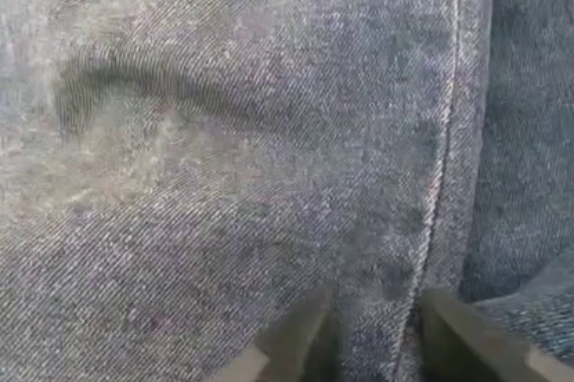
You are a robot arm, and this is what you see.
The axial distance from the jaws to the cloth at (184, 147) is 0.9 in.
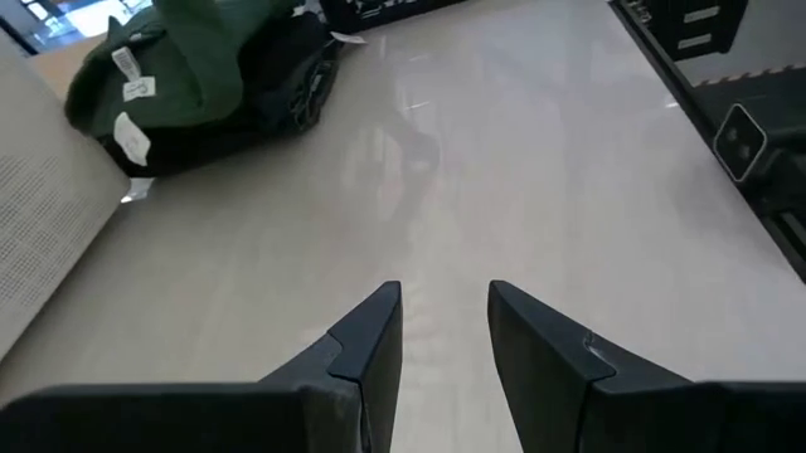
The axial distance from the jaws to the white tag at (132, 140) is 11.9 in.
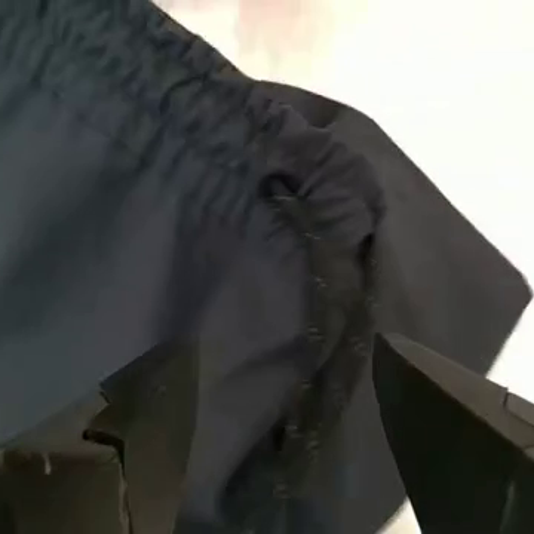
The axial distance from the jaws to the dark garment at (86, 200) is 4.1 in.
